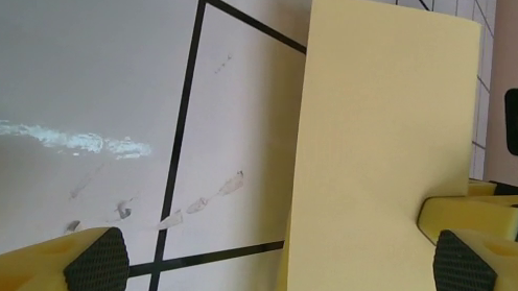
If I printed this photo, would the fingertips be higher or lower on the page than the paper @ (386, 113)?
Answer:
lower
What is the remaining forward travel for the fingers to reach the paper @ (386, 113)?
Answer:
0.092 meters
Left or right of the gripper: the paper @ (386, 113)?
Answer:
right
